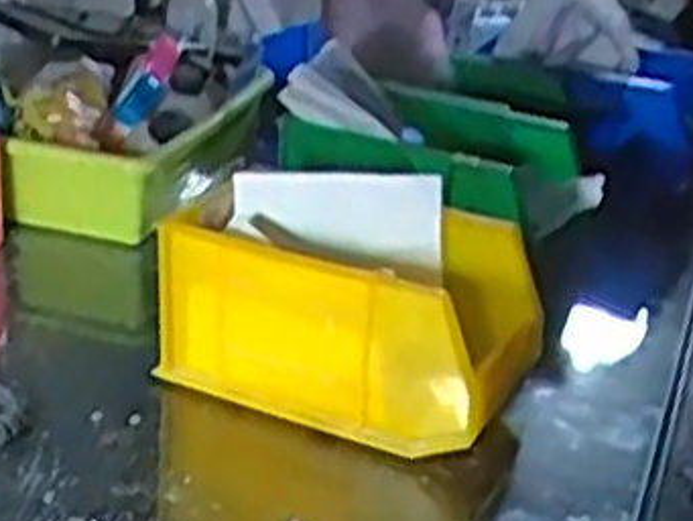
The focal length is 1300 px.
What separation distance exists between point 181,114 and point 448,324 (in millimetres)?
328

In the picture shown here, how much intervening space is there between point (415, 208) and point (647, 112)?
0.322 meters

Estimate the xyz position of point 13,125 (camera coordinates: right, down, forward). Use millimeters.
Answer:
(-205, -83, 790)

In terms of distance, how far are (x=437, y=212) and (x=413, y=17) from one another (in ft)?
0.953

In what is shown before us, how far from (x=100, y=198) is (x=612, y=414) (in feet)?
1.099

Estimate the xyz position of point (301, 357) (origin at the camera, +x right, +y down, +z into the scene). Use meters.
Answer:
(-0.021, 0.045, 0.607)

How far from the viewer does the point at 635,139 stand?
91.5 cm

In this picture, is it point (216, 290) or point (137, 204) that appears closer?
point (216, 290)

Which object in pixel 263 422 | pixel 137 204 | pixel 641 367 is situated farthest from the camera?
pixel 137 204

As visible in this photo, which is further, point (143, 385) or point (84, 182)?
point (84, 182)

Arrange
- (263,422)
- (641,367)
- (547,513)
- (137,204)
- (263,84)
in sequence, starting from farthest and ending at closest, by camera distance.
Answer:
(263,84), (137,204), (641,367), (263,422), (547,513)

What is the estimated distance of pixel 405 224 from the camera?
2.119 ft

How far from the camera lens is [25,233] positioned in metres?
0.797

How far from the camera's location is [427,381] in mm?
583

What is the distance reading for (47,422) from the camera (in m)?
0.605

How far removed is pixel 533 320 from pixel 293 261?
129mm

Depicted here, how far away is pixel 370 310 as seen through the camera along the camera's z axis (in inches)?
22.80

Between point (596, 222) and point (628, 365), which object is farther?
point (596, 222)

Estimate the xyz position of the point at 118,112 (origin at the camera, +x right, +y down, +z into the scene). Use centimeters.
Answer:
(-15.1, -9.8, 85.4)

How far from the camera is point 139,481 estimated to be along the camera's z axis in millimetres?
572

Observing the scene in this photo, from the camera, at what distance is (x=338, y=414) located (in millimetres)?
614

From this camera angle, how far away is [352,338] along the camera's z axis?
592 millimetres

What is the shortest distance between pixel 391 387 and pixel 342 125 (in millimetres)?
205
